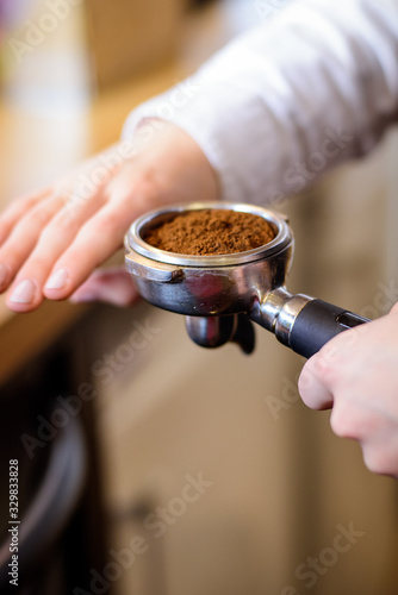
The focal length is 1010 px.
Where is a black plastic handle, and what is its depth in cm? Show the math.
Position in the image: (319, 326)
Edge pixels: (288, 342), (352, 312)
Apparent size = √((352 - 288)² + (342 - 312)²) = 71 px
Physical size ≈ 2.8 cm
Depth = focal length · physical size / apparent size = 1010 · 2.8 / 71 = 39.8 cm
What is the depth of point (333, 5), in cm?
62.5
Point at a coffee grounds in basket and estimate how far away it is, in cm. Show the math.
Position in the image: (211, 232)
Edge pixels: (144, 236), (273, 230)
Apparent size = √((273 - 144)² + (236 - 230)²) = 129 px
Physical size ≈ 5.8 cm
Depth = focal length · physical size / apparent size = 1010 · 5.8 / 129 = 45.4 cm
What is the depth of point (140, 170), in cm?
56.1
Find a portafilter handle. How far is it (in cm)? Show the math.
Position in the image: (303, 320)
Edge pixels: (252, 312), (368, 321)
Apparent size = √((368 - 252)² + (321 - 312)²) = 116 px
Physical size ≈ 4.8 cm
Depth = focal length · physical size / apparent size = 1010 · 4.8 / 116 = 41.8 cm
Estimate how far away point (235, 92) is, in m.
0.574
